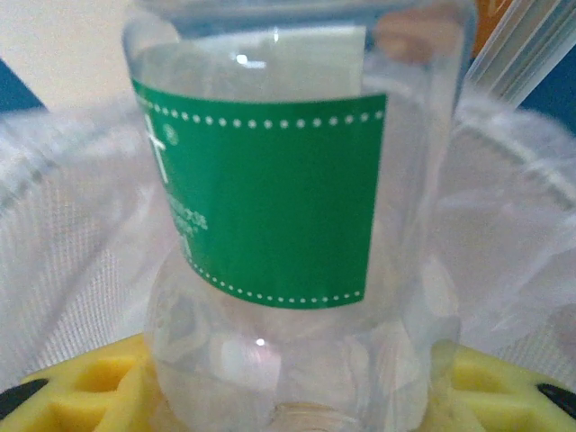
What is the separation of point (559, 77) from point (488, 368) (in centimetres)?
30.8

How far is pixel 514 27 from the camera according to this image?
277mm

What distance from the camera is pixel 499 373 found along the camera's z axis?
0.06 metres

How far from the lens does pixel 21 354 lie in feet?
0.44

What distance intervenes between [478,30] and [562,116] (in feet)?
0.32

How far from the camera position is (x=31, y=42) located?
0.773 ft

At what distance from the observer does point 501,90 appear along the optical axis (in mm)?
319

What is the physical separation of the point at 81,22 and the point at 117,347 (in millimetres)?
241

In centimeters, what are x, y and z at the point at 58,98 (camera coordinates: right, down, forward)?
(-18.5, -9.5, 28.3)

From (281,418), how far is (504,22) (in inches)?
13.36

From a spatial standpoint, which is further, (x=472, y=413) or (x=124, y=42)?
(x=124, y=42)

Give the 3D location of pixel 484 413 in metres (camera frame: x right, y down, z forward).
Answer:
(0.031, 0.031, 0.055)

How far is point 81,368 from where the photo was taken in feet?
0.21

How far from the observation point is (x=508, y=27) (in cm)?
28.0

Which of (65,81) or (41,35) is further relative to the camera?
(65,81)

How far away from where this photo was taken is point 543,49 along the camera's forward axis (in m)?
0.27

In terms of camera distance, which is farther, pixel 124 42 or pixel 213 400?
pixel 124 42
